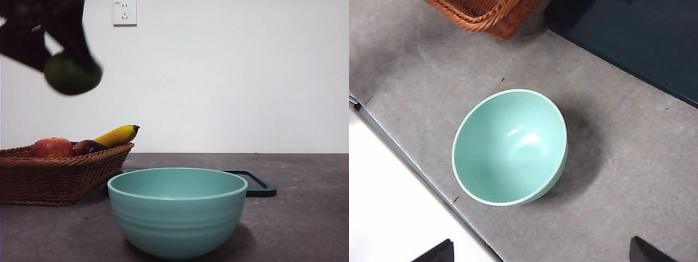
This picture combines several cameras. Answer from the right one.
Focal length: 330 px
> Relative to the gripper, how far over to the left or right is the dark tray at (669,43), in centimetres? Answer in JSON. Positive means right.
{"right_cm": 13.4}
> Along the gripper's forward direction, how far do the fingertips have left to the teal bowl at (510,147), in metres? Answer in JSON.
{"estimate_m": 0.257}
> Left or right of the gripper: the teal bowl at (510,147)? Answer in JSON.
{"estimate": "left"}
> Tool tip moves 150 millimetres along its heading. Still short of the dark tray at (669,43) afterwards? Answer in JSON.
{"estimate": true}
